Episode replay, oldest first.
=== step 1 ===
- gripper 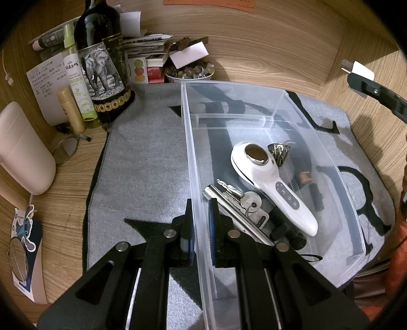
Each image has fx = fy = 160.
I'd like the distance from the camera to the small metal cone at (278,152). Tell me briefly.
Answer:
Roughly 19.6 centimetres.
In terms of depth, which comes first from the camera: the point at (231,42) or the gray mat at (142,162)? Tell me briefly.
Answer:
The gray mat at (142,162) sits closer.
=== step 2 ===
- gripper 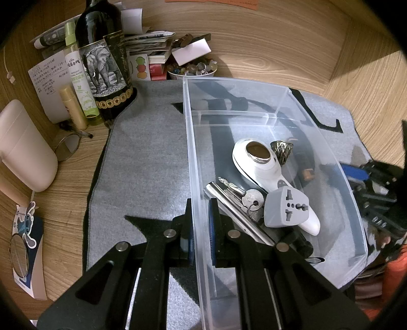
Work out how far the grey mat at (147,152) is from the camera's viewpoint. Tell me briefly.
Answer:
Its depth is about 20.3 centimetres.
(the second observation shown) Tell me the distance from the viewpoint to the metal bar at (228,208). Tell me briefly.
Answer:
15.4 centimetres.
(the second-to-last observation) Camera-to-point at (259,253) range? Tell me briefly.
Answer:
I'd say 6.1 centimetres.
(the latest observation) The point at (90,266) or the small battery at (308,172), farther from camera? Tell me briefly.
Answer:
The small battery at (308,172) is further.
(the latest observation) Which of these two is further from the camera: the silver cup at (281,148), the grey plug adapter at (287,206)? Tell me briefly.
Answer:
The silver cup is further.
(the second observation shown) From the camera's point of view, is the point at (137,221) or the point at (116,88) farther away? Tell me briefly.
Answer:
The more distant is the point at (116,88).
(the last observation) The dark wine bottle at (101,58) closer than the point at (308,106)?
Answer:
Yes.
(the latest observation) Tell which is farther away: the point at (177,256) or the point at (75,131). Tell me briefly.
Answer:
The point at (75,131) is the more distant one.
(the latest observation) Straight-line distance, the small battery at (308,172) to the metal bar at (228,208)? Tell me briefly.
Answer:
Estimated: 12.1 centimetres.
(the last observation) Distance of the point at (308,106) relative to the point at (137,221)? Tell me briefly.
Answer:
That's roughly 43.1 centimetres.
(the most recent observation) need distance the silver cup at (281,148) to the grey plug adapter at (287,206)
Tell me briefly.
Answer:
~9.6 centimetres
